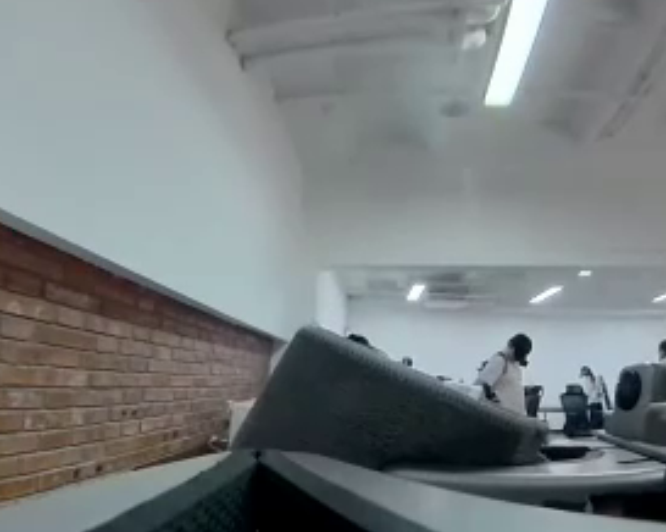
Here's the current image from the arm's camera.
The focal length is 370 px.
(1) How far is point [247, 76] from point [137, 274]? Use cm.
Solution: 146.0 cm.
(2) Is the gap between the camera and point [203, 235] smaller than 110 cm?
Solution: No.
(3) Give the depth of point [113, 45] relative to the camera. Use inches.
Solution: 32.9 in.
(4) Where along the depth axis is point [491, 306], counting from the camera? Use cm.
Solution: 511.2 cm.
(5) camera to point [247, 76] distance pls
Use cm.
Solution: 194.0 cm.
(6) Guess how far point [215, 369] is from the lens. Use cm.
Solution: 187.3 cm.
